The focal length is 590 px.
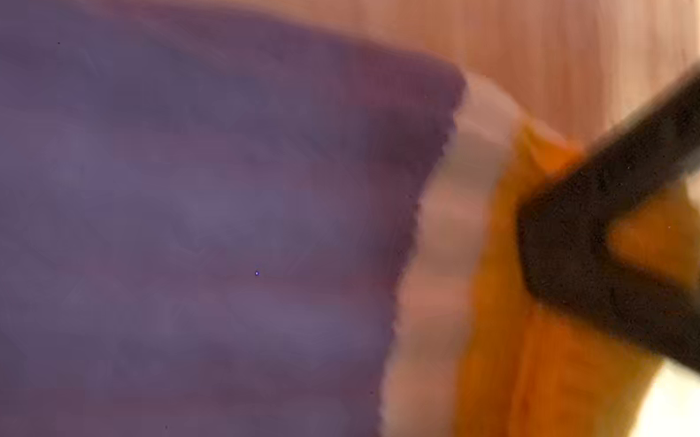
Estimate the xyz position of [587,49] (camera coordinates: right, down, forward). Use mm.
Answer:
(44, -30, 104)

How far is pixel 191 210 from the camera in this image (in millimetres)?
85

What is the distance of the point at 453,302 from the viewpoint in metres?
0.097

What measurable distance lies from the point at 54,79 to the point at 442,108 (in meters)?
0.048

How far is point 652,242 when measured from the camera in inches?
3.07

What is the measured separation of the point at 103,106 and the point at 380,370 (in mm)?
48

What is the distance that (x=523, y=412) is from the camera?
0.301ft

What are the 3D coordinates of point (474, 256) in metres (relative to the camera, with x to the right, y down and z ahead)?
(0.021, 0.006, 0.097)

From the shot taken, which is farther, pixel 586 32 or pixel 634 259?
pixel 586 32

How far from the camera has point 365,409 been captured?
0.307 feet

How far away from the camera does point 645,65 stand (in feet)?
0.357

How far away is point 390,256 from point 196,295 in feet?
0.085

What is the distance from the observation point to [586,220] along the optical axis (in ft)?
0.266

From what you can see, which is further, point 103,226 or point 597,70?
point 597,70

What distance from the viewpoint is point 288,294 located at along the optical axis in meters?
0.090

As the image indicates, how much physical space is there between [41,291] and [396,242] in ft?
0.137

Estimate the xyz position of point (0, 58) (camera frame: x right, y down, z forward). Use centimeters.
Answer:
(-3.5, -1.6, 7.9)

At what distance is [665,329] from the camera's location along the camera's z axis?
7.1 cm

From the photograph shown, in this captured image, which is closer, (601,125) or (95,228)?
(95,228)

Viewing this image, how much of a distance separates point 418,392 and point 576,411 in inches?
0.98

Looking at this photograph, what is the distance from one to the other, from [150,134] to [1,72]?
15 mm
